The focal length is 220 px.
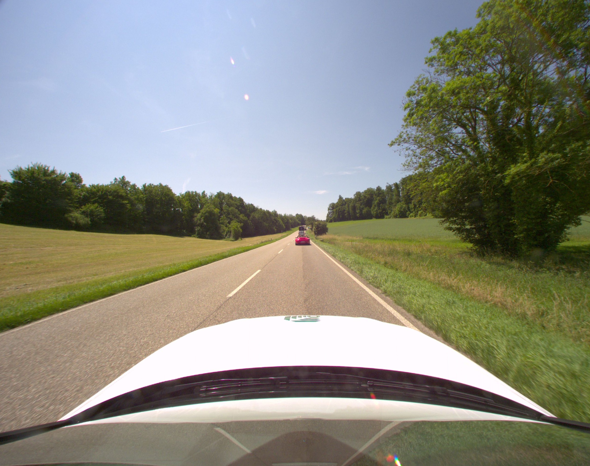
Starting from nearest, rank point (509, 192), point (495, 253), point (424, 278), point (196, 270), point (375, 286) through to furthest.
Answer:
point (375, 286), point (424, 278), point (196, 270), point (509, 192), point (495, 253)

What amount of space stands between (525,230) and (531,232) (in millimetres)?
360

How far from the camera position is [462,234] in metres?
22.1

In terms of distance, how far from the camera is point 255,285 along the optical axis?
22.0 ft

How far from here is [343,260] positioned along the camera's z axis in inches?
468

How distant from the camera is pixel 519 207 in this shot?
16568 mm

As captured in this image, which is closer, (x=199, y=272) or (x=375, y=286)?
(x=375, y=286)

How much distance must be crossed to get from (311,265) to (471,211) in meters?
18.9

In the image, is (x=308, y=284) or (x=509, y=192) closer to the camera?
(x=308, y=284)

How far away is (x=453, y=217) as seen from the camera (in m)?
22.2

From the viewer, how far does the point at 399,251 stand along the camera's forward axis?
69.2ft

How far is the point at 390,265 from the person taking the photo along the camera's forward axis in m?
12.8

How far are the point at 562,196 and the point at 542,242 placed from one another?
3557 millimetres

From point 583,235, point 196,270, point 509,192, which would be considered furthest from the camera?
point 583,235

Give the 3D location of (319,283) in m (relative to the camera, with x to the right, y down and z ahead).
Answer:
(0.63, 1.57, 6.80)

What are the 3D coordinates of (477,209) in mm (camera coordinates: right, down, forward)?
(15892, -1936, 19709)

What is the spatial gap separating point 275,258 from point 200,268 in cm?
448

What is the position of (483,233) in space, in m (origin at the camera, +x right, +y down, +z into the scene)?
(15.67, 0.15, 18.81)

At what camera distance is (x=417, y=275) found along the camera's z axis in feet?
34.6

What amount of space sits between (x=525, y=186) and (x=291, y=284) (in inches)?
759

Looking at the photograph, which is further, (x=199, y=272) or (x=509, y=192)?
(x=509, y=192)

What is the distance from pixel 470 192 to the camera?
19209 millimetres

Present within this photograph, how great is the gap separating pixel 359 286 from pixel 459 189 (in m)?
18.7
